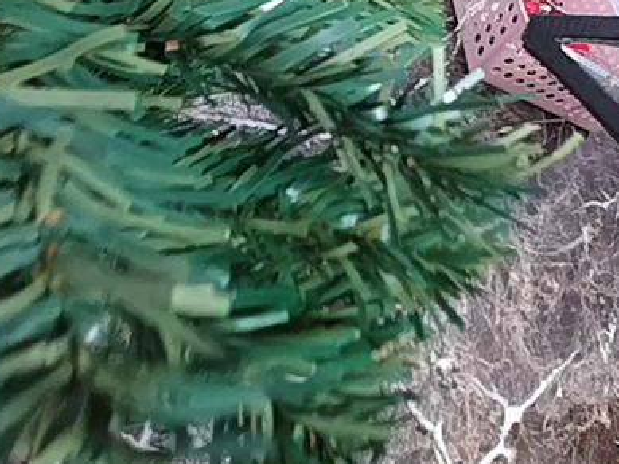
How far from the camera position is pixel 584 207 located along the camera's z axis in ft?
1.55

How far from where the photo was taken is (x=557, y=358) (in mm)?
376

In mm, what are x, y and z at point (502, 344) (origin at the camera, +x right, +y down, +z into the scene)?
(131, 77, 354)

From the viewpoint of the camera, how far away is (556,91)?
0.47 m

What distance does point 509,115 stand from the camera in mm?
465

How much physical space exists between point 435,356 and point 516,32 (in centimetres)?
26.8

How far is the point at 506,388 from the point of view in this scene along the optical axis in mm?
340

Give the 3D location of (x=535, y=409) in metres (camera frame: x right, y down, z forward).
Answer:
(0.157, 0.125, 0.346)

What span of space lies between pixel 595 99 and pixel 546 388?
0.24 metres

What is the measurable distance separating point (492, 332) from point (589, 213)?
0.20 m

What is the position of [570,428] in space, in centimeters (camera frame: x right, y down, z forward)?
(19.2, 14.7, 35.5)

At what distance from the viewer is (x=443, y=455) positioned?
11.76 inches

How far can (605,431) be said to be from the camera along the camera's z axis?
373 millimetres

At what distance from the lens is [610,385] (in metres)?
0.40

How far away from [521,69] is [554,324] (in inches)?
8.77

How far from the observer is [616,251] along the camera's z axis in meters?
0.47
